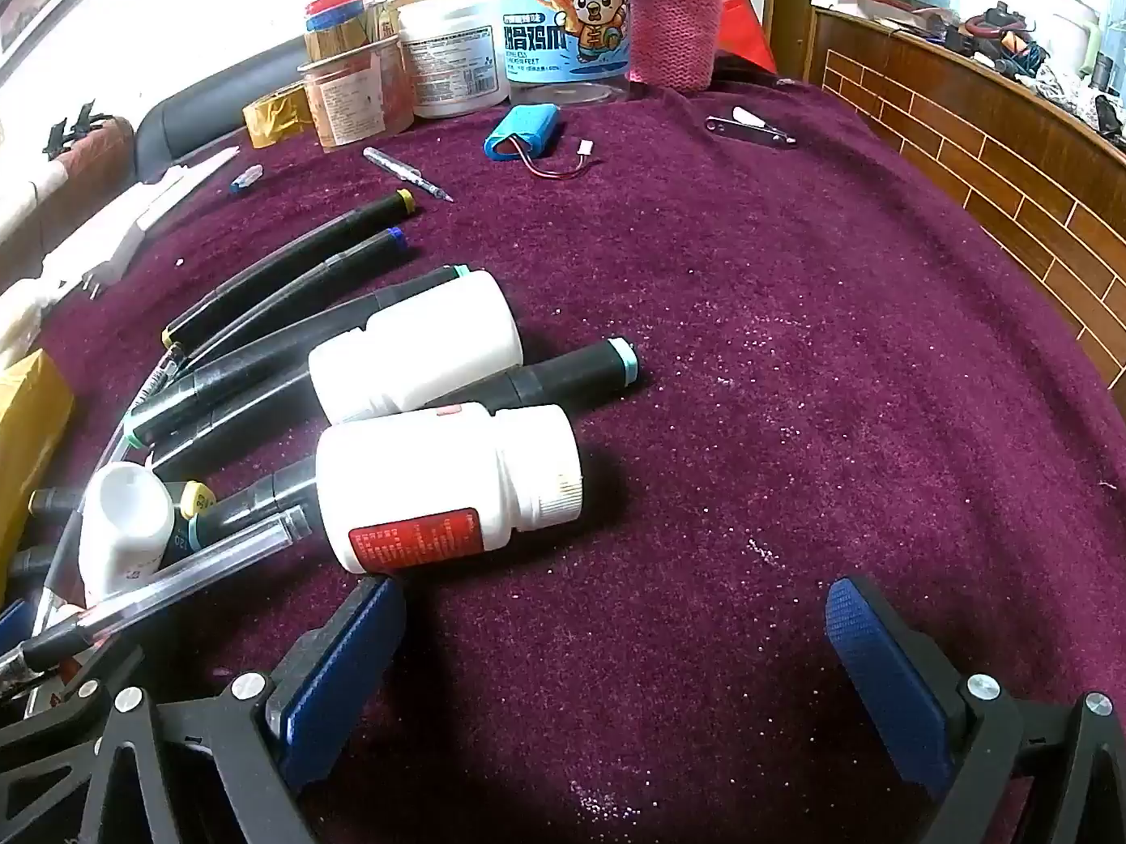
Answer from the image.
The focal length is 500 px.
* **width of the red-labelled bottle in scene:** 33mm
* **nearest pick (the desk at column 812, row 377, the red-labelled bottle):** the red-labelled bottle
